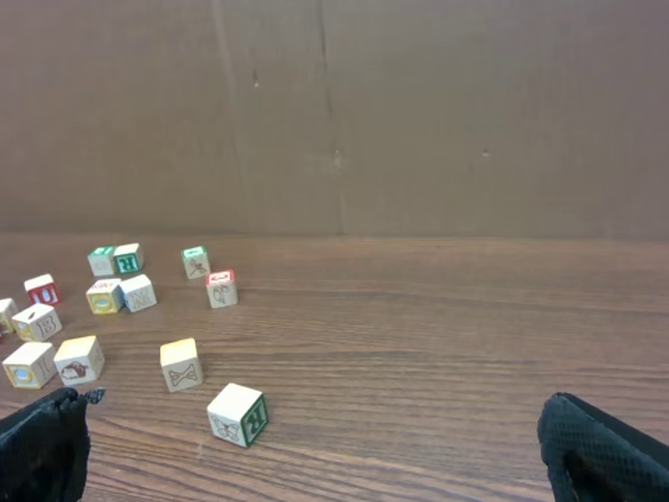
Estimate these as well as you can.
Pixel 7,395 or the cardboard wall seen at 441,112, farther from camera?
the cardboard wall seen at 441,112
What's the depth of pixel 342,205 in this frame? A rough figure will do.
I'd estimate 64 cm.
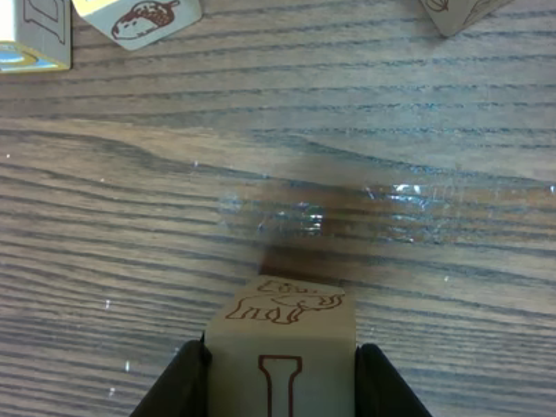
The pale wooden cube seen at 280,337 or the acorn cube seen at 128,0, farther from camera?
the acorn cube
What's the depth of pixel 393,380 in this frame? A rough figure will do.
I'd estimate 8 cm.
